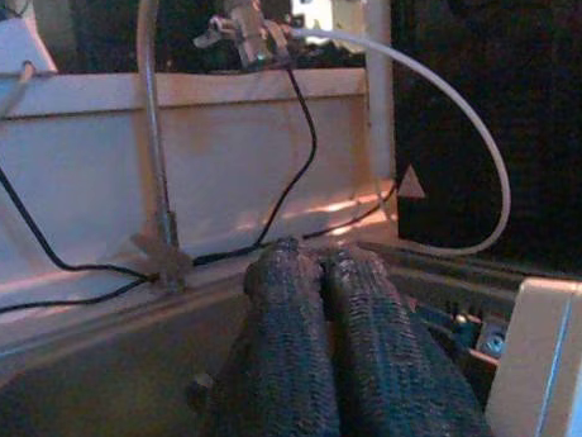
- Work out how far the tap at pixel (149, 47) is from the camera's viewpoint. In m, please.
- 0.490 m
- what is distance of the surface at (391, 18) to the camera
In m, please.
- 0.606 m
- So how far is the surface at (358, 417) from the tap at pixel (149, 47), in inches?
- 19.3 in
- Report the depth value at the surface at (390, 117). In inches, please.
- 25.7 in
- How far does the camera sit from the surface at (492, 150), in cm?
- 50.1 cm
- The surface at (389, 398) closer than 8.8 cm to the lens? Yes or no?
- yes
